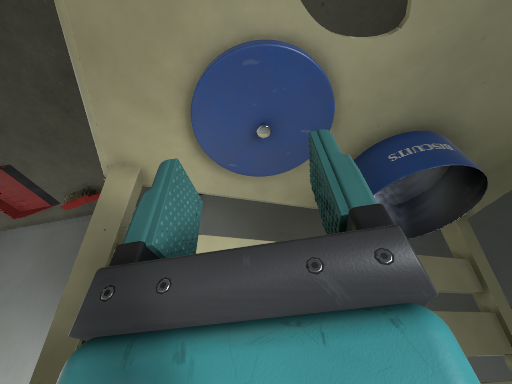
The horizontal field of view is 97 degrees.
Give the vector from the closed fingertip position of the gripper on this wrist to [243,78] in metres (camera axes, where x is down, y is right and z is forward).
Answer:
(-0.124, -0.011, 0.142)

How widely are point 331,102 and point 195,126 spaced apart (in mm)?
186

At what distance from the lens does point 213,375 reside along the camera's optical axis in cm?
4.9

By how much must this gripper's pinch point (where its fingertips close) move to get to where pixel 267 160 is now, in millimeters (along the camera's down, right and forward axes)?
(-39, 22, 235)

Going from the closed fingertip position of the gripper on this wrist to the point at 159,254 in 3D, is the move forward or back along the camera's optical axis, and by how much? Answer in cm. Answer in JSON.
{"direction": "back", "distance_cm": 3.9}

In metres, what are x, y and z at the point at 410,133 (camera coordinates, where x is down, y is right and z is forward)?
(-0.091, 0.241, 0.356)

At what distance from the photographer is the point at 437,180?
0.44m

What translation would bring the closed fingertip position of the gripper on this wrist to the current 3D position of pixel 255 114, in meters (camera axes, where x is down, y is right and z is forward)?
(-0.092, 0.003, 0.175)

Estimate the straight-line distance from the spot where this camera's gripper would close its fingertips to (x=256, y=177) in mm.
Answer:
286

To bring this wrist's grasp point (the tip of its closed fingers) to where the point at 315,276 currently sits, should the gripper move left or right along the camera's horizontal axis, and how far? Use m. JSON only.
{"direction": "right", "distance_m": 0.019}

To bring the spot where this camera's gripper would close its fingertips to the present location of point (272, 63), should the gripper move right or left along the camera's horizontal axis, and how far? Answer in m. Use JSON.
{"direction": "right", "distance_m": 0.023}

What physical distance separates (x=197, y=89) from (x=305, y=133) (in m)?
0.16

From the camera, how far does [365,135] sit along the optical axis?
0.36 m

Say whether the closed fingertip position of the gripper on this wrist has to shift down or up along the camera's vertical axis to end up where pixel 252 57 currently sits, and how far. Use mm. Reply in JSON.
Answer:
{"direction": "up", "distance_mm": 140}

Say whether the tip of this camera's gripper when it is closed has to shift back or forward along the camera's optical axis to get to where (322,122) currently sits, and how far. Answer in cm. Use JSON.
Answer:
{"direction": "forward", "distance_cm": 19.1}

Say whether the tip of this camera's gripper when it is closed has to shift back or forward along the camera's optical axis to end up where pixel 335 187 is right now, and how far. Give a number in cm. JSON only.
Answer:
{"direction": "back", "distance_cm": 4.4}

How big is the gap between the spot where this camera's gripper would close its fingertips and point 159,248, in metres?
0.06

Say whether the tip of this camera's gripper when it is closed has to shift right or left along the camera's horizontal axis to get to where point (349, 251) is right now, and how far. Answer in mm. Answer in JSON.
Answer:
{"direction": "right", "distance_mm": 29}

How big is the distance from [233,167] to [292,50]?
18.5cm

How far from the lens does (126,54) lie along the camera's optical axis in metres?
0.26
